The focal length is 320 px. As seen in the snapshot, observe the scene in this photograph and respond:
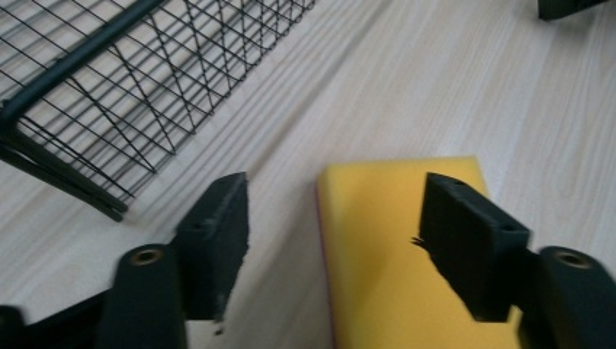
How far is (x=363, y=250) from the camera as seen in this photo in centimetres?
12.5

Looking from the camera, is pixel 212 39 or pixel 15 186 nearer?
pixel 15 186

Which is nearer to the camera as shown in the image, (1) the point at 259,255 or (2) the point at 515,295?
(2) the point at 515,295

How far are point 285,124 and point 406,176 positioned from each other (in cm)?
6.6

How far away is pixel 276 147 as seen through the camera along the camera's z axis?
6.24 inches

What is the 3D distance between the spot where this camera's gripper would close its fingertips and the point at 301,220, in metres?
0.040

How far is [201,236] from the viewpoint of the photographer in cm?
6.6

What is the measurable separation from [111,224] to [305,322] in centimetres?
9.3

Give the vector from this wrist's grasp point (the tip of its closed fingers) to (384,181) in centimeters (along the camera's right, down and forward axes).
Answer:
(2.3, -0.5, 2.3)

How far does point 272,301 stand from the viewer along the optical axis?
0.135 m

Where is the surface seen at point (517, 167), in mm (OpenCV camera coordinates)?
(119, -4, 177)

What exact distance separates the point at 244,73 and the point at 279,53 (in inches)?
0.98

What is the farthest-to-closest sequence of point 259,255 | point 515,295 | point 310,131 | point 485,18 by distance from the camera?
point 485,18
point 310,131
point 259,255
point 515,295

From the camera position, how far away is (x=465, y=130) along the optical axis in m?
0.181

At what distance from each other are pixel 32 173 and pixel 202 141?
0.078 meters

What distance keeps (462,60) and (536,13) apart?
0.268 feet

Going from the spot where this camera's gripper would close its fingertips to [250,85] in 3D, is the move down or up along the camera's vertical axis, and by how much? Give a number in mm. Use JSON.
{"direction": "up", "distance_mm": 55}

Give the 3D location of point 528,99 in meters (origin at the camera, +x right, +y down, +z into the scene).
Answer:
(0.137, -0.047, 0.195)

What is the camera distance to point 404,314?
0.119m

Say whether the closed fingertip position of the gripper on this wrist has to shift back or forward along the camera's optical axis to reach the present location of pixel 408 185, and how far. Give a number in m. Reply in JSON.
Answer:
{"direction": "forward", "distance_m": 0.025}

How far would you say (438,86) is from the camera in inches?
7.41

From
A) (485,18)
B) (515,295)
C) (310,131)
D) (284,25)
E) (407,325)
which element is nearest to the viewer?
(515,295)

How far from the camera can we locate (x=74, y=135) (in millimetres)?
142

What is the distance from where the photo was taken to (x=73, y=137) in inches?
5.58

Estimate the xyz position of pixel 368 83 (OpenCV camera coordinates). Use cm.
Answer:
(3.4, -5.2, 18.1)

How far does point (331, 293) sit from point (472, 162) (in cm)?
9.1

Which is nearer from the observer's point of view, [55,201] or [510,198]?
[55,201]
